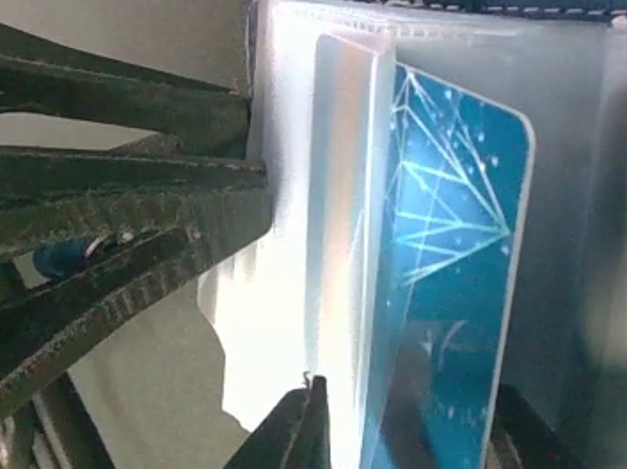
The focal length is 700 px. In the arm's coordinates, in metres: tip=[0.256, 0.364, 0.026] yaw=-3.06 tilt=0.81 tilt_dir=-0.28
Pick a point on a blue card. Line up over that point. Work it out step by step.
Blue card: at (460, 158)
Going straight down, the gripper lands at: (400, 421)
Error right in the image ≈ 0.009 m
Error up in the image ≈ 0.037 m
Image right, in the arm's axes = (cos(yaw), sin(yaw)) = (cos(-3.06), sin(-3.06)) = (-0.997, -0.082)
Image up, in the arm's axes = (-sin(yaw), cos(yaw)) = (0.082, -0.997)
Move = error right × image right + error up × image up = 0.009 × (-0.997, -0.082) + 0.037 × (0.082, -0.997) = (-0.006, -0.038) m
New position = tip + move = (0.256, 0.364) + (-0.006, -0.038) = (0.250, 0.326) m
Distance to move = √((-0.006)² + (-0.038)²) = 0.038 m
Already lined up (within 0.02 m)? 0.038 ≥ 0.02, so no
